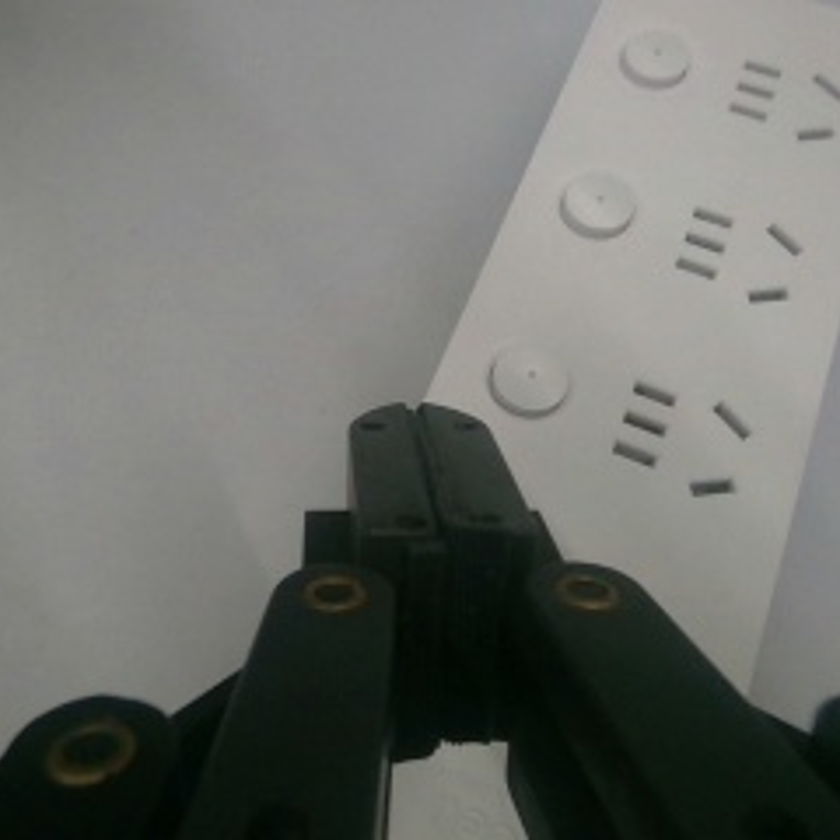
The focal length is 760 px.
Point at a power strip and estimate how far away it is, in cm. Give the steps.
Location: (670, 260)
Opposite edges: (481, 270), (831, 358)
Span in the image = sqrt((831 - 481)^2 + (358 - 270)^2) = 361 px
True span: about 6.8 cm
Distance = focal length * true span / span in the image = 760 * 6.8 / 361 = 14.3 cm
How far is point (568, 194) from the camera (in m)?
0.16
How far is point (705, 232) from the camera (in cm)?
15.5
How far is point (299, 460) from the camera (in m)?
0.17
